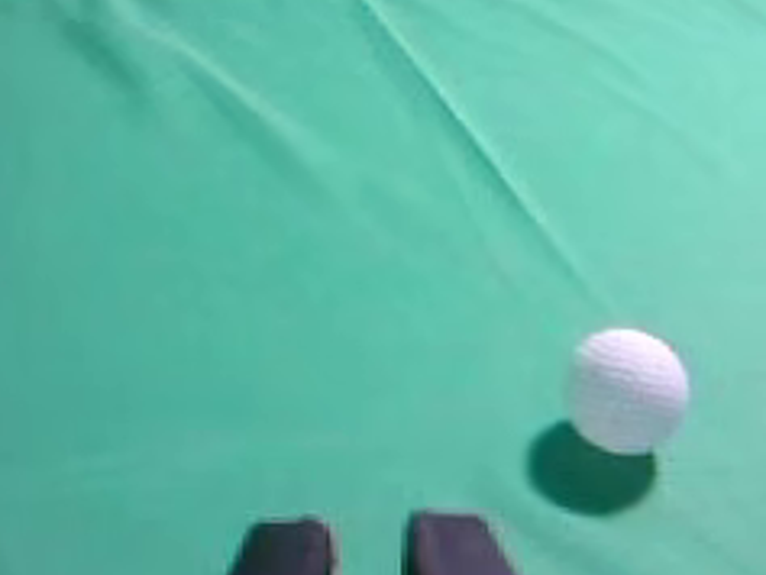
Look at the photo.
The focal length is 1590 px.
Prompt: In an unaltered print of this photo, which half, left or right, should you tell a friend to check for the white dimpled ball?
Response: right

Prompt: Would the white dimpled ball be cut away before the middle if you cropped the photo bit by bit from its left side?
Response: no

